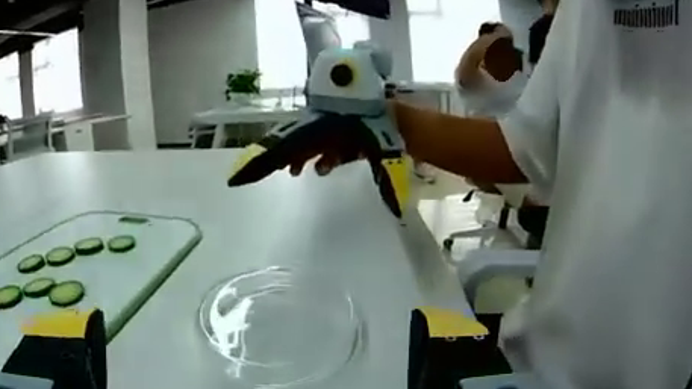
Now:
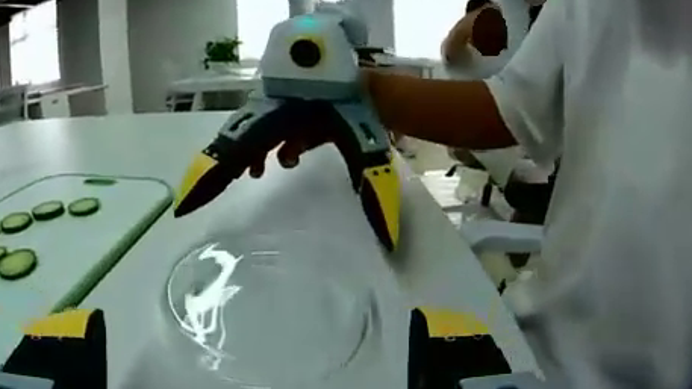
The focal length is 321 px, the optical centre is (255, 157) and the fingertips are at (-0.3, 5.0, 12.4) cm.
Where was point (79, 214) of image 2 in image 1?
[118, 250]
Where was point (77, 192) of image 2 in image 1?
[114, 230]
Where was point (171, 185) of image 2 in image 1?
[199, 224]
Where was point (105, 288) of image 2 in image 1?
[146, 313]
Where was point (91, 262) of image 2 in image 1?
[133, 291]
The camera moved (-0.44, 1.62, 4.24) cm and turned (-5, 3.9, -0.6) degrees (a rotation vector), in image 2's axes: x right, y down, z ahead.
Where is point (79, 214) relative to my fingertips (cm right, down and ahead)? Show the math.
Same point in image 1: (118, 250)
Lens distortion: too large to triangulate
Depth by eye ≈ 24.6 cm
Right of the camera ≈ -15.3 cm
Down from the camera ≈ 5.0 cm
Offset = (right, down, depth) − fingertips = (-15.3, 5.0, 24.6) − (-0.3, 5.0, 12.4) = (-15.0, 0.0, 12.2) cm
Between the fingers? no
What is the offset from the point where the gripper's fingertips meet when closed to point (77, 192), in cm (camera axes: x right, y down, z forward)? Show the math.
Same point in image 1: (114, 230)
Lens distortion: too large to triangulate
Depth by eye ≈ 30.0 cm
Right of the camera ≈ -18.7 cm
Down from the camera ≈ 3.8 cm
Offset = (right, down, depth) − fingertips = (-18.7, 3.8, 30.0) − (-0.3, 5.0, 12.4) = (-18.4, -1.2, 17.6) cm
Between the fingers? no
